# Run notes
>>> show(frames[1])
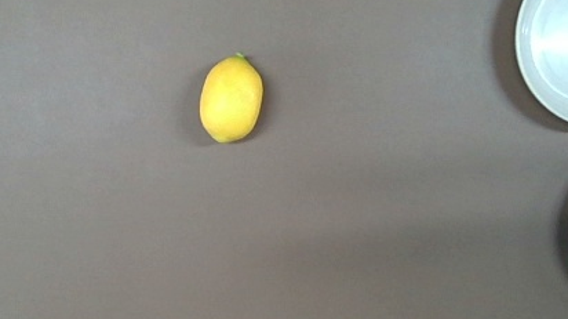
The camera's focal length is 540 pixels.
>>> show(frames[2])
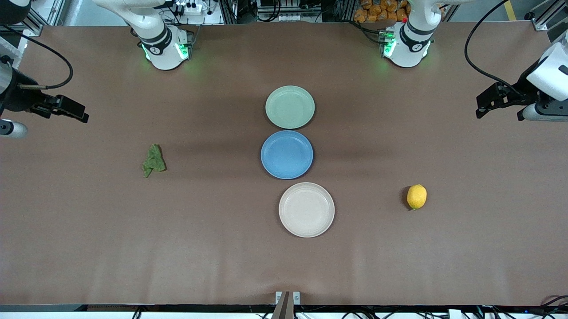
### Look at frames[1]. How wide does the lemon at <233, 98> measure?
0.061 m.

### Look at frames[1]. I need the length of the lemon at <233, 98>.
0.091 m.

